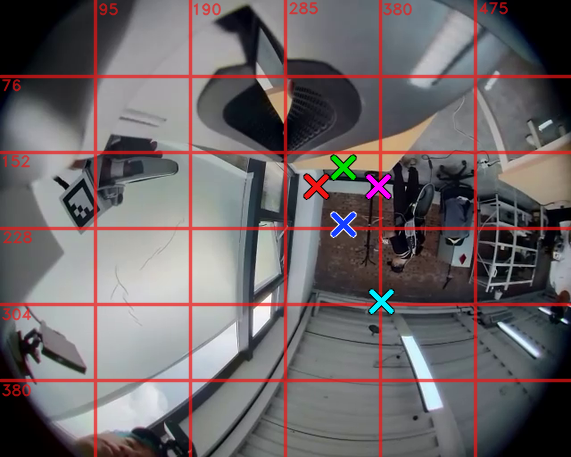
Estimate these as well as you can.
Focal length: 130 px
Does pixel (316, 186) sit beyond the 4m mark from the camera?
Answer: nope
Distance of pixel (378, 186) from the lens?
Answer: Roughly 2.4m.
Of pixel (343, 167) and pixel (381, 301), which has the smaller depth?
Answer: It's pixel (343, 167).
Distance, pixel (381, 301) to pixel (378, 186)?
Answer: Approximately 2.4m.
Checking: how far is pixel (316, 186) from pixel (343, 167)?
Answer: Close to 1.1m.
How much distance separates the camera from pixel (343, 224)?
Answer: The depth is 2.7m.
